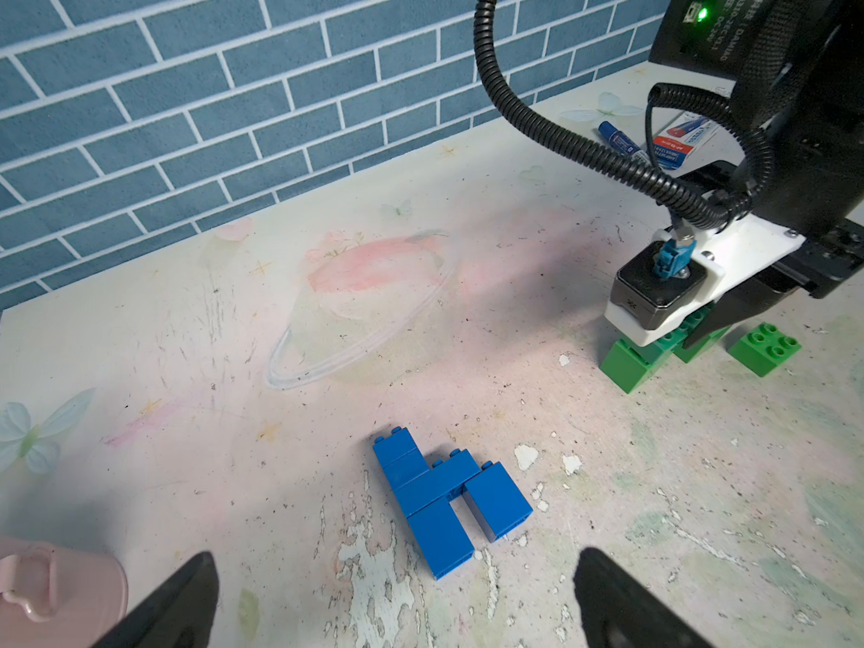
what's the side-to-side gap from the fingers to the green lego brick @ x=763, y=350
Answer:
Right: 30.7 centimetres.
How far ahead, along the approach direction, is the green lego brick @ x=763, y=350 from the gripper fingers?
Answer:
20.9 centimetres.
